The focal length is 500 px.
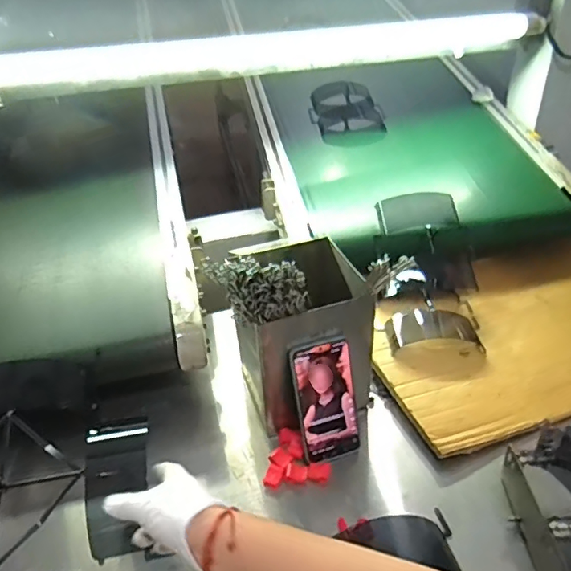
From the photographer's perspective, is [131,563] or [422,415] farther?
[422,415]

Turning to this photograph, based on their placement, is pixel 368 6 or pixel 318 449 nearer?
pixel 318 449

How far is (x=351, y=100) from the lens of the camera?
1.15 meters

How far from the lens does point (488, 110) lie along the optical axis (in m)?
1.16

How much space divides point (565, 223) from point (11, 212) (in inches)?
40.98

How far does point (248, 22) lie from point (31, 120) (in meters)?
1.85

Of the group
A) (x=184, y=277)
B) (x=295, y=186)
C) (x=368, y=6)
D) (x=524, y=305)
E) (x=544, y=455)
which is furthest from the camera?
(x=368, y=6)

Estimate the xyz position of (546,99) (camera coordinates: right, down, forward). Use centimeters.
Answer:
(57.7, -41.2, 109.9)

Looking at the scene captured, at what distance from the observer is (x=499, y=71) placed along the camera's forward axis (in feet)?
3.85

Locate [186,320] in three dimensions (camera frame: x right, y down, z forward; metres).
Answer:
(-0.138, 0.049, 0.699)

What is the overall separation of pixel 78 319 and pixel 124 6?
136.3 cm

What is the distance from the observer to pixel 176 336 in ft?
2.27

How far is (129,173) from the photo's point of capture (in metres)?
1.01

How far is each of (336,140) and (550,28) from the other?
1.591 ft

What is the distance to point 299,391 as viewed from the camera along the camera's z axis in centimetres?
60.9

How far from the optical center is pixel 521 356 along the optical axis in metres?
0.79

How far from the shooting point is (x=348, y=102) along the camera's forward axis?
1.15 m

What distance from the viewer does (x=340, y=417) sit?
0.64 m

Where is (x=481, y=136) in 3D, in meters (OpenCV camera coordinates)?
(0.432, -0.328, 1.097)

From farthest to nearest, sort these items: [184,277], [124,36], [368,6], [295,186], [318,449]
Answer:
[368,6], [124,36], [295,186], [184,277], [318,449]

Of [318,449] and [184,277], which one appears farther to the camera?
[184,277]

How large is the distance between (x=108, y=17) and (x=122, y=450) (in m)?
1.54

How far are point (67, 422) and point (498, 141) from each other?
991mm
